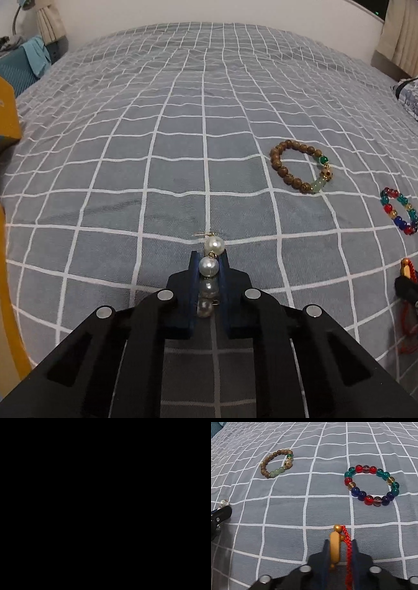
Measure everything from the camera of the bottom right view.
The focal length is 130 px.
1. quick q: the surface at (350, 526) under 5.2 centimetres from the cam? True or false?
False.
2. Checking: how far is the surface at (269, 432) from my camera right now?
I'd say 31.8 centimetres.
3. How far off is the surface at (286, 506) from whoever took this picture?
About 15.0 centimetres.
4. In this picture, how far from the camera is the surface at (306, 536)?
Approximately 12.7 centimetres.
